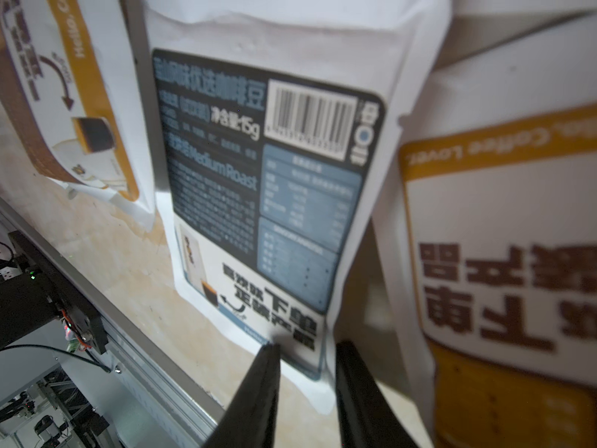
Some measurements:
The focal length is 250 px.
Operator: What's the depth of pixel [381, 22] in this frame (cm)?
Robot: 4.8 centimeters
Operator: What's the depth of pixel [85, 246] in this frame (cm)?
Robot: 22.0 centimeters
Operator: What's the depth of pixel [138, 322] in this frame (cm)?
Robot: 22.1 centimeters
